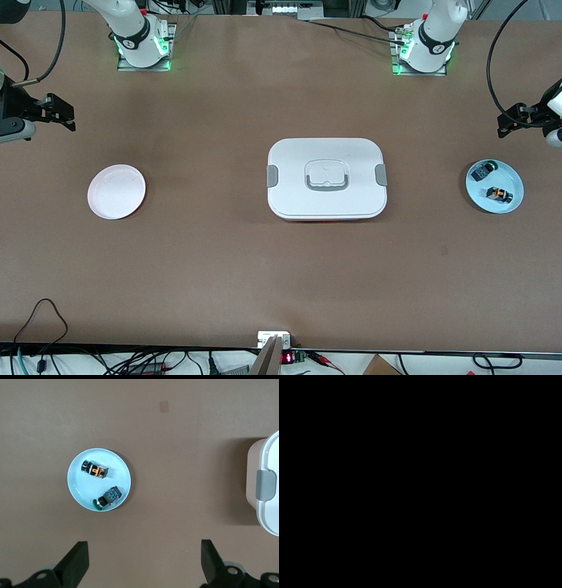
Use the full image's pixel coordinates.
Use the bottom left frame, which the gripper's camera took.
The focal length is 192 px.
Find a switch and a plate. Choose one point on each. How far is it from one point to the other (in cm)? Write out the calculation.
Switch: pixel (95, 469), depth ≈ 52.7 cm
Plate: pixel (77, 486), depth ≈ 56.9 cm
Offset in the image plane ≈ 8.5 cm
Depth offset = 56.9 - 52.7 = 4.2 cm
Straight-line distance = √(offset in the image plane² + depth offset²) = √(8.5² + 4.2²) = 9.5 cm
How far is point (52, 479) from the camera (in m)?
0.574
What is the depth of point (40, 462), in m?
0.568
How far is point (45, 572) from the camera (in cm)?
10.6
